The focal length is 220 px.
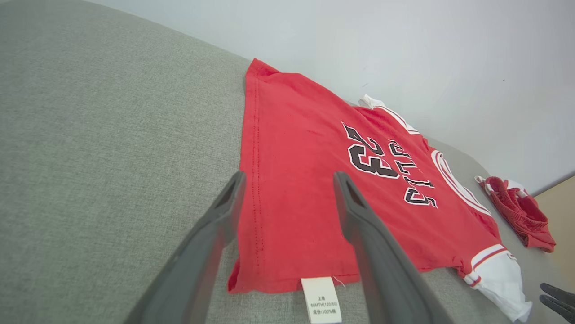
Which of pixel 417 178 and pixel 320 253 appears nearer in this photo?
pixel 320 253

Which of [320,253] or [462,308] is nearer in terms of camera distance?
[320,253]

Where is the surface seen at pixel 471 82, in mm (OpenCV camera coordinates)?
(539, -212, 613)

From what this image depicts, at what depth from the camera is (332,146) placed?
277 mm

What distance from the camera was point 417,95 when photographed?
63.7 cm

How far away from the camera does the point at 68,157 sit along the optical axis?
15.0cm

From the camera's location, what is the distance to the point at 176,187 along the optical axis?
0.168 m

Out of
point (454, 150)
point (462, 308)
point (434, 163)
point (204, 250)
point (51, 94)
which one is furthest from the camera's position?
point (454, 150)

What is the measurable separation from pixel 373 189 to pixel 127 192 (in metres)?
0.242

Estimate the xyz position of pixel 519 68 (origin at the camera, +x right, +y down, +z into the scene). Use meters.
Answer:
(0.671, -0.250, 0.589)

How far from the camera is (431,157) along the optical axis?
40.0cm

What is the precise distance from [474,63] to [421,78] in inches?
5.70

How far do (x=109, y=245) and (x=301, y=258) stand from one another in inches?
5.19

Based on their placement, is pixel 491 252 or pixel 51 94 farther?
pixel 491 252

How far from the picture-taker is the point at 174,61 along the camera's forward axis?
10.70 inches

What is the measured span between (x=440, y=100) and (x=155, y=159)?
2.511 feet

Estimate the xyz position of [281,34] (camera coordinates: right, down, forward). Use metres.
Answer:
(-0.007, -0.276, 0.499)

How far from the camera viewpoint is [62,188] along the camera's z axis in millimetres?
138

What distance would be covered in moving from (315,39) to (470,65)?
44.0 cm

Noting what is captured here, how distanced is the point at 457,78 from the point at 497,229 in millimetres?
460

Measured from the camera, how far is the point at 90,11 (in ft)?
0.950

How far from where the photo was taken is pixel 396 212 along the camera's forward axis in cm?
25.4

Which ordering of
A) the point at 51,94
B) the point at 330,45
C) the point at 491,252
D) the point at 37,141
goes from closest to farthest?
the point at 37,141, the point at 51,94, the point at 491,252, the point at 330,45
